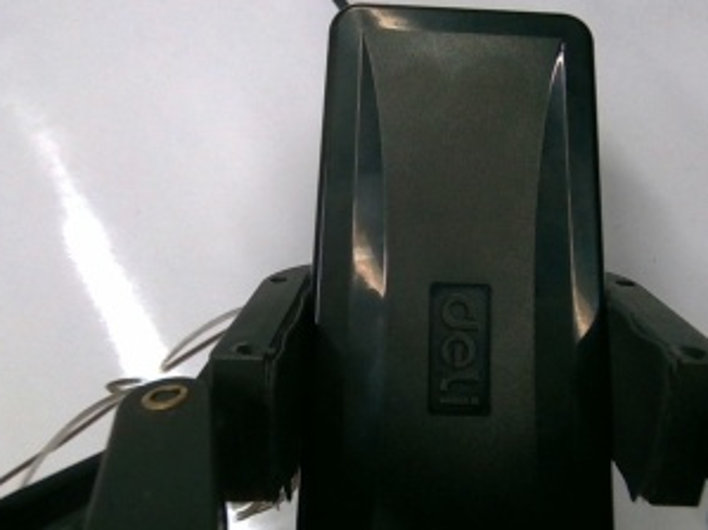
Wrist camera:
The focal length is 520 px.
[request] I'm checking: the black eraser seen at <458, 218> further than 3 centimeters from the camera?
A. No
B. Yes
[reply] B. Yes
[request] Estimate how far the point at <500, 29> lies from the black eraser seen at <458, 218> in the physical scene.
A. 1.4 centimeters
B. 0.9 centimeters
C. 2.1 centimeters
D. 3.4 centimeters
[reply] D. 3.4 centimeters
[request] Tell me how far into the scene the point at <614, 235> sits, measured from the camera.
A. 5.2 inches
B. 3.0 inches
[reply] A. 5.2 inches
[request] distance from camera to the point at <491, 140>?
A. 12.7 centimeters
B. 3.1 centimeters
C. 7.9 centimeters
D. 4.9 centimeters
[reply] C. 7.9 centimeters
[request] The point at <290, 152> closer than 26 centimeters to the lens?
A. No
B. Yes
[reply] B. Yes
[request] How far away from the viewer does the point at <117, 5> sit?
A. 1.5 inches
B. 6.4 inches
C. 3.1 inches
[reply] B. 6.4 inches
